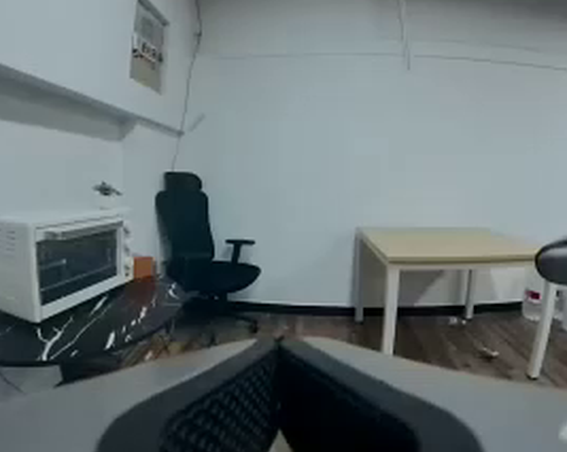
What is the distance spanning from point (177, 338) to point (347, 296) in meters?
1.333

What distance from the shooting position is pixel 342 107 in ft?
7.752

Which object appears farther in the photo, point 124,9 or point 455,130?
point 455,130

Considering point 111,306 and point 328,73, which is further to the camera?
point 328,73

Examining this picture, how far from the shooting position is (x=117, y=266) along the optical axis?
991 millimetres

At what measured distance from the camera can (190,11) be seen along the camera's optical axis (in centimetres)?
222.1

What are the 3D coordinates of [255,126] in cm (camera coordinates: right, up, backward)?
(-22.0, 79.0, -244.0)

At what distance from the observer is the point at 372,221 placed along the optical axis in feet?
8.097

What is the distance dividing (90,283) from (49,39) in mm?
969

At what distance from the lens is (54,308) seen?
0.722 meters

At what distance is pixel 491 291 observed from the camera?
8.127 feet

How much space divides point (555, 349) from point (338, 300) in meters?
1.641

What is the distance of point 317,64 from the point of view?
2331 millimetres

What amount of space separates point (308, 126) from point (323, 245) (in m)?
0.947

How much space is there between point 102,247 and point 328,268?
1887 mm

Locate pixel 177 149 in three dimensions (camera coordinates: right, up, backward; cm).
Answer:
(-84.8, 59.9, -241.6)

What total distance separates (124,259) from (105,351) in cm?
42.5

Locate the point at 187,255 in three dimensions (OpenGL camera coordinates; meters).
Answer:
(-0.610, -0.198, -2.011)

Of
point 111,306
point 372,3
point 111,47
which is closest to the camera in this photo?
point 111,306

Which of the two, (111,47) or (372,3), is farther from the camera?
(372,3)

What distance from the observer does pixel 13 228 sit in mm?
635

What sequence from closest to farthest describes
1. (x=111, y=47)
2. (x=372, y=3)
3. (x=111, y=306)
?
1. (x=111, y=306)
2. (x=111, y=47)
3. (x=372, y=3)

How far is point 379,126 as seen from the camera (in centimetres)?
236.0
